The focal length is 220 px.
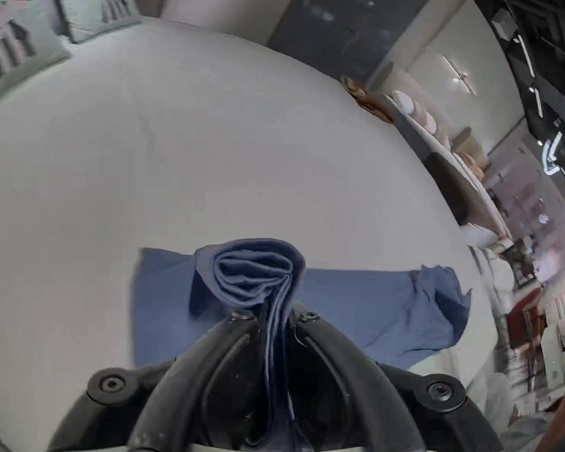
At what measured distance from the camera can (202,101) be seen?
1.125 ft

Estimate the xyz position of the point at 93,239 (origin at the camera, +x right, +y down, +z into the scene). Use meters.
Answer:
(-0.179, 0.017, 0.154)

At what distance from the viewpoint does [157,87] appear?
309 mm

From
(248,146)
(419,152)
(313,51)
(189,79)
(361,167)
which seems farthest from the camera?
(313,51)

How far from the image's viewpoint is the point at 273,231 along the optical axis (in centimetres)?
25.8

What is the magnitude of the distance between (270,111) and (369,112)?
28.38 inches

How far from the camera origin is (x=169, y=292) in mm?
163

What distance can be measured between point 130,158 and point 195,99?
19.5 centimetres

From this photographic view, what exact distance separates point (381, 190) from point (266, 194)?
12.16 inches

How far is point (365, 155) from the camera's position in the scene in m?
0.53

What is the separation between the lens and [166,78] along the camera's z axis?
337mm

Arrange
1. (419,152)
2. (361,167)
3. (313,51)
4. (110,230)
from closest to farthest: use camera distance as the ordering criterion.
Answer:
(110,230) → (361,167) → (419,152) → (313,51)

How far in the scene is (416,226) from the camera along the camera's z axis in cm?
45.9

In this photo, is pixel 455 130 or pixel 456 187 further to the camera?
pixel 455 130

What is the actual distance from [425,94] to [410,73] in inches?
15.24

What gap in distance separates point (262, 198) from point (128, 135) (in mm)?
210

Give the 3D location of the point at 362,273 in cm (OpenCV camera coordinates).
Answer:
(11.0, 6.7, 28.5)

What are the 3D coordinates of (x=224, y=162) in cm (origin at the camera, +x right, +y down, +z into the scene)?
(-7.9, -8.7, 28.2)

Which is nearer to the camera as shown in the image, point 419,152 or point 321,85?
point 321,85

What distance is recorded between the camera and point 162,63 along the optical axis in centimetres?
36.6

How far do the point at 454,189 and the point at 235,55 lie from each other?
5.826 feet

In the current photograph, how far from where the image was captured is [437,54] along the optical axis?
1883 millimetres

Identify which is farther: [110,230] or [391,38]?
[391,38]
